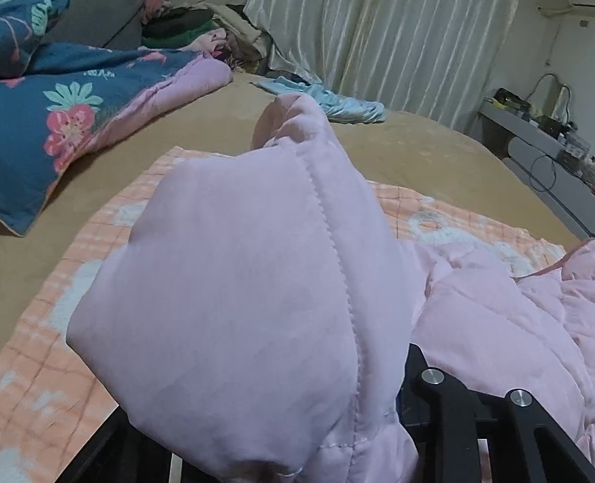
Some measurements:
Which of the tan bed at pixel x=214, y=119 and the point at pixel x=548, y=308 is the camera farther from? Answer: tan bed
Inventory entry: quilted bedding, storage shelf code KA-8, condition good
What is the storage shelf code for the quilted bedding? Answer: KA-8
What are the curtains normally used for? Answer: Covering a window
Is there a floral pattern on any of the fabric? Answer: Yes, there is
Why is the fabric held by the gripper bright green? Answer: It isn't green; the fabric held by the gripper is pale pink.
